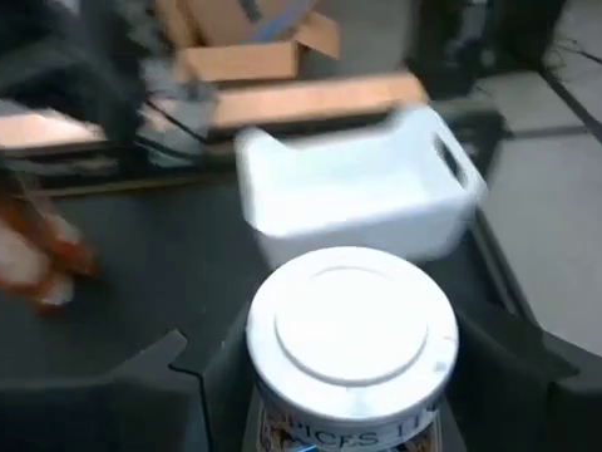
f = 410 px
Between pixel column 554, row 77 and the white lid at column 350, row 329, the distance is 262.2 cm.
Of the white lid at column 350, row 329 and pixel column 554, row 77, the more remote from the camera is pixel column 554, row 77.
Pixel column 79, row 183 lies at roughly 49.7 cm from the camera.
In camera coordinates, pixel column 376, row 188 has a depth of 45.1 cm.
Of pixel column 65, row 365 and pixel column 121, row 270, nearest the camera position is pixel column 65, row 365.
The distance between the lens and pixel column 277, row 263 is 35.5 cm.
